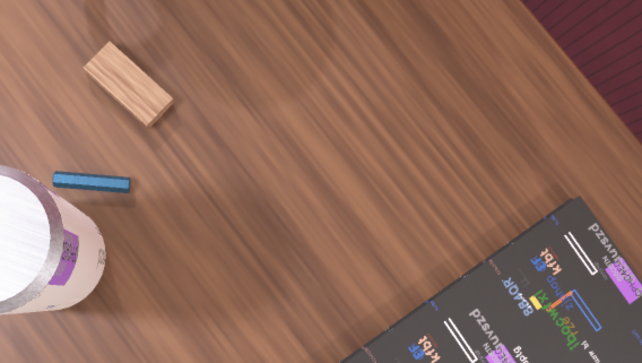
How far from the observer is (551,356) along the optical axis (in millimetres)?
424

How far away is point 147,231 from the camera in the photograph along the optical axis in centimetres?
41.4

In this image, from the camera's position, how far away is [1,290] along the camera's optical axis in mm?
273

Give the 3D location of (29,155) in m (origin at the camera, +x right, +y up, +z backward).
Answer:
(-0.150, 0.013, -0.411)

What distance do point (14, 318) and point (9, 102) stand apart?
111mm

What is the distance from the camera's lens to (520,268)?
429 mm

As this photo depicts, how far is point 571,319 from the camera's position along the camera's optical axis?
42.9 cm

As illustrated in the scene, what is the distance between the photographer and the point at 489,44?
1.493 ft

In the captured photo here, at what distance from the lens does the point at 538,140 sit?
0.451 metres

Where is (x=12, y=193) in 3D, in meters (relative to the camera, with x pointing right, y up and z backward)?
(-0.108, -0.004, -0.278)

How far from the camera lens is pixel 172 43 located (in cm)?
43.0
